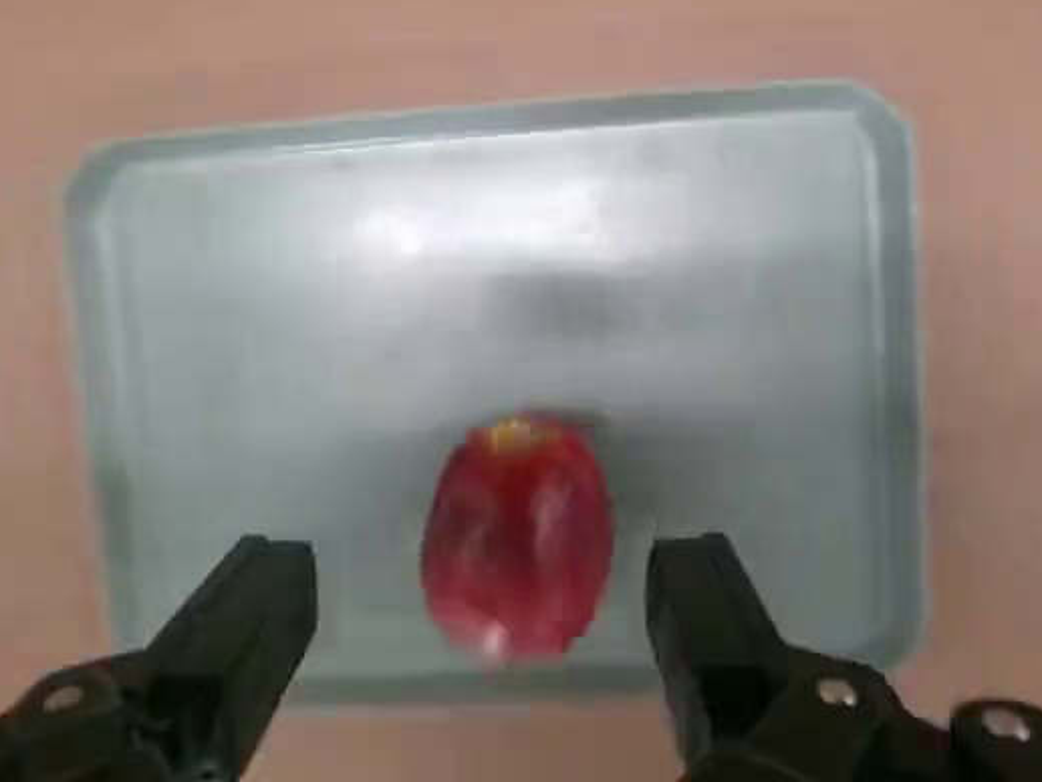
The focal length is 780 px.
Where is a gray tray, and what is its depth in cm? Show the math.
Location: (490, 256)
Opposite edges: (84, 432), (918, 371)
Apparent size = sqrt((918 - 84)^2 + (432 - 371)^2) = 836 px
Actual size: about 36.3 cm
Depth = focal length * actual size / apparent size = 780 * 36.3 / 836 = 33.9 cm
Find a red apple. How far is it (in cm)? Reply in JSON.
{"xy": [516, 535], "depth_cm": 26.0}
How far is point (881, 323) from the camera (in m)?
0.32
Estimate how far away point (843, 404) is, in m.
0.33
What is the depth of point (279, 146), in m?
0.33
